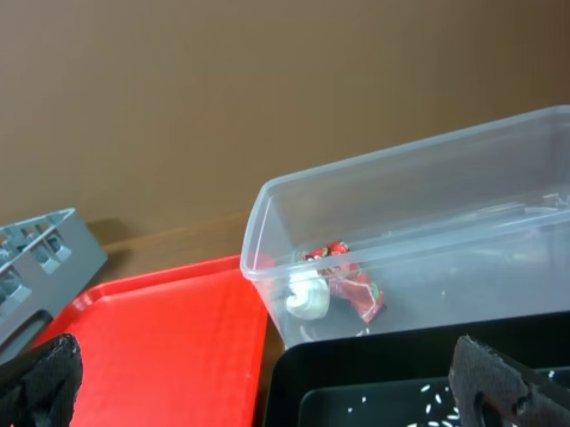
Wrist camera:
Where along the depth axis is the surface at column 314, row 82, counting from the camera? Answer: Looks like 541 mm.
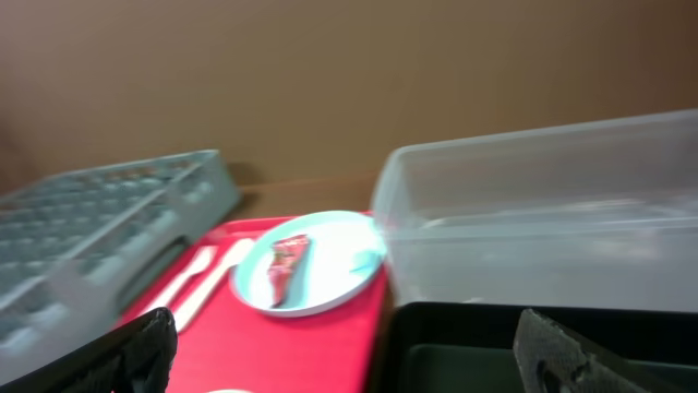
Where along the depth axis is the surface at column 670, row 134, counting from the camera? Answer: Looks like 344 mm.
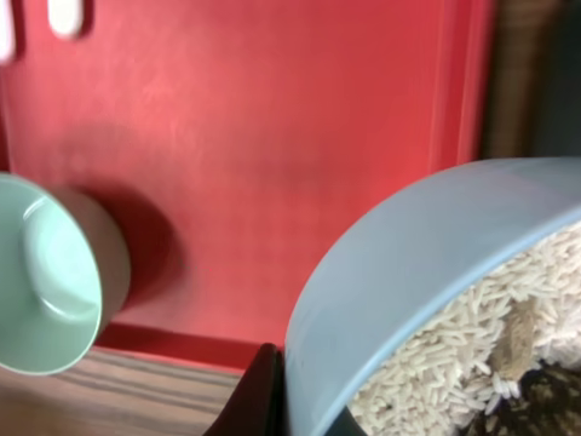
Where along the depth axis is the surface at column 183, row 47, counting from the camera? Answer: Looks like 222 mm.
